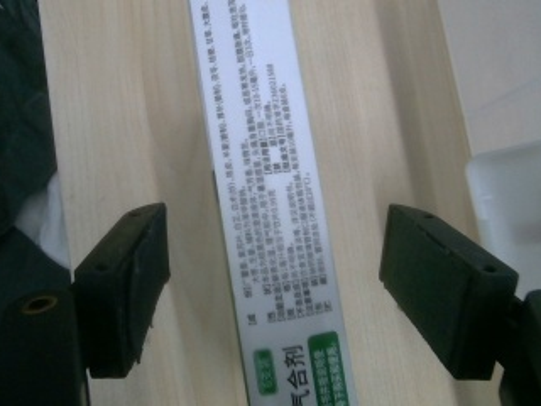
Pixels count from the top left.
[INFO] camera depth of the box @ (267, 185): 94 mm
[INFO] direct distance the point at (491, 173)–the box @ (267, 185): 97 mm
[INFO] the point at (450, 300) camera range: 82 mm
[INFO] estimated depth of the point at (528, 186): 138 mm
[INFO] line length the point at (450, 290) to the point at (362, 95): 141 mm
